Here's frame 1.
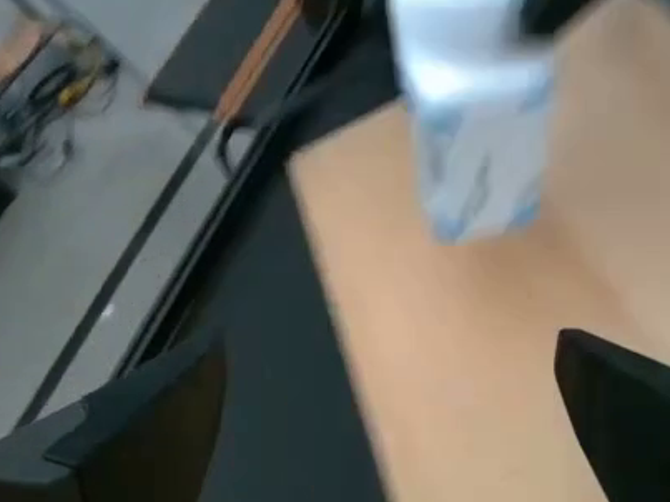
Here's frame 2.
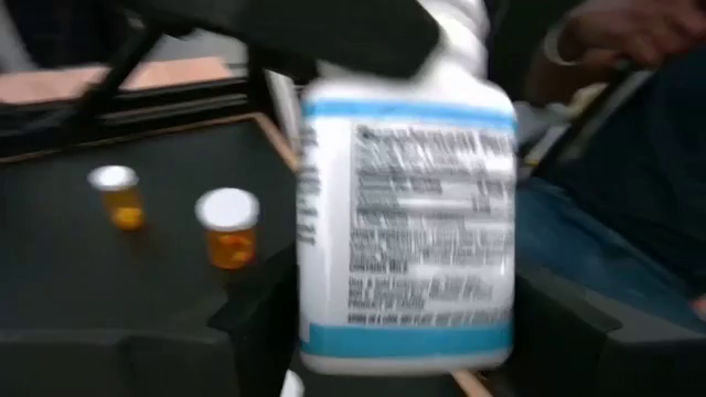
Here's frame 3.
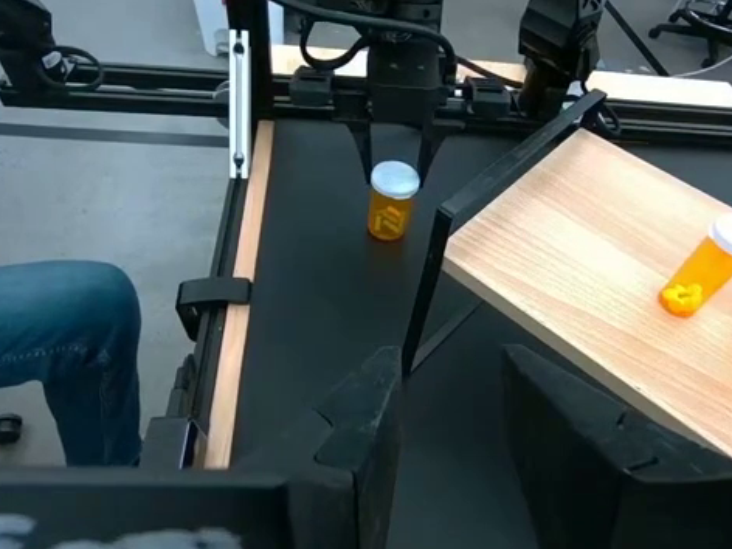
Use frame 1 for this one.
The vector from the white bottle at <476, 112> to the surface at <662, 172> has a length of twelve centimetres.
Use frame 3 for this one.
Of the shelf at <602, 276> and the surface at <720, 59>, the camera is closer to the shelf at <602, 276>.
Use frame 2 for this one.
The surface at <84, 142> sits forty-one centimetres from the camera.
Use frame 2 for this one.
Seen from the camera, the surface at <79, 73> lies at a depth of fifty centimetres.
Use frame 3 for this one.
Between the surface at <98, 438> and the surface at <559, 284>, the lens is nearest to the surface at <559, 284>.
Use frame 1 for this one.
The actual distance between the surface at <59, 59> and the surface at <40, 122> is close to forty centimetres.
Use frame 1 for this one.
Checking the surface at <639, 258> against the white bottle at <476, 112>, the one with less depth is the white bottle at <476, 112>.
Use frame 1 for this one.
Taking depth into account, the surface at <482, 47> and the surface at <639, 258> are twelve centimetres apart.
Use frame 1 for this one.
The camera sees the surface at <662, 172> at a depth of twenty-one centimetres.
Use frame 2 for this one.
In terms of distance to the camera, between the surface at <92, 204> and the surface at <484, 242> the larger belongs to the surface at <92, 204>.
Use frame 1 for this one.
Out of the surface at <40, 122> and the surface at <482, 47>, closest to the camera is the surface at <482, 47>.
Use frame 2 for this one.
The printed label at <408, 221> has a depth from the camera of eight centimetres.
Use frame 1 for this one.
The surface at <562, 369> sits ten centimetres from the camera.
